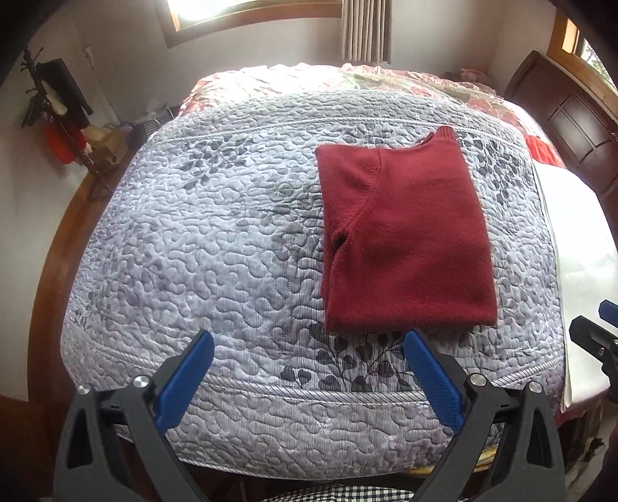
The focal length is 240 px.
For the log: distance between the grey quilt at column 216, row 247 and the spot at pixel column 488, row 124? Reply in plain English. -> Going straight from the grey quilt at column 216, row 247 to the spot at pixel column 488, row 124 covers 58.7 cm.
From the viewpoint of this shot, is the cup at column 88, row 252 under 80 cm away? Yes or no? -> I can't find the cup in this picture.
